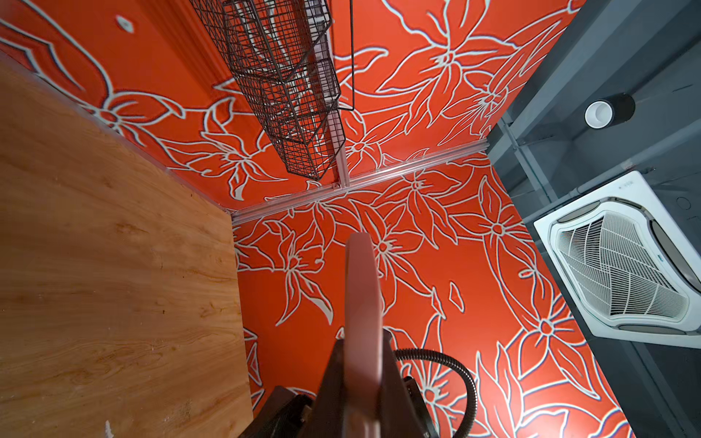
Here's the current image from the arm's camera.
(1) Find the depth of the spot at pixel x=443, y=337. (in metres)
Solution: 0.73
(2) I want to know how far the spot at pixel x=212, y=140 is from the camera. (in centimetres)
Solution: 55
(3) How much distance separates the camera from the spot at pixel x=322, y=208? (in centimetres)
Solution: 88
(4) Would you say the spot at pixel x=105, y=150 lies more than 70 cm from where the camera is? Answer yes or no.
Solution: No
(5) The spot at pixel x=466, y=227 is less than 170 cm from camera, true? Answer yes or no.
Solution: Yes
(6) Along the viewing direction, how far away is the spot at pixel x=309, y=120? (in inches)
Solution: 22
